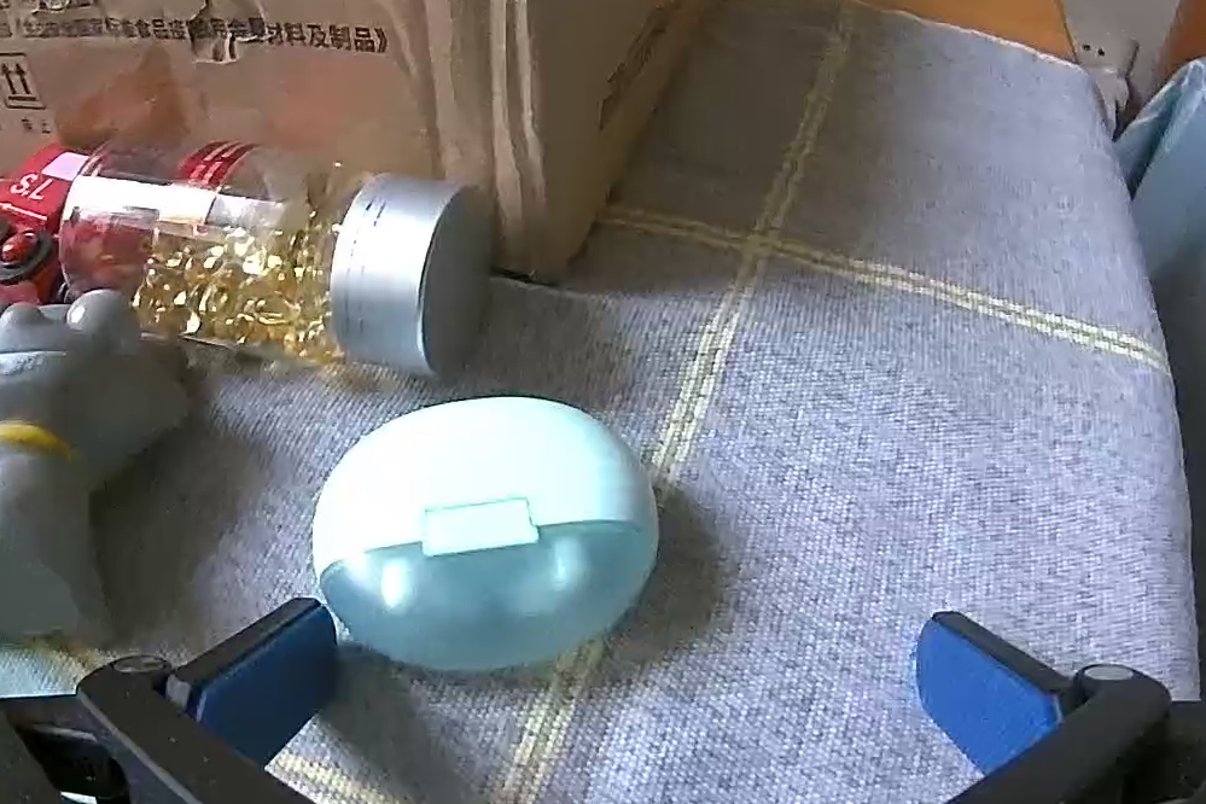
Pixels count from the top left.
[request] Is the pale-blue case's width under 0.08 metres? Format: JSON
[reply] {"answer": true}
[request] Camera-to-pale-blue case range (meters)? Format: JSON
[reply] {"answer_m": 0.134}
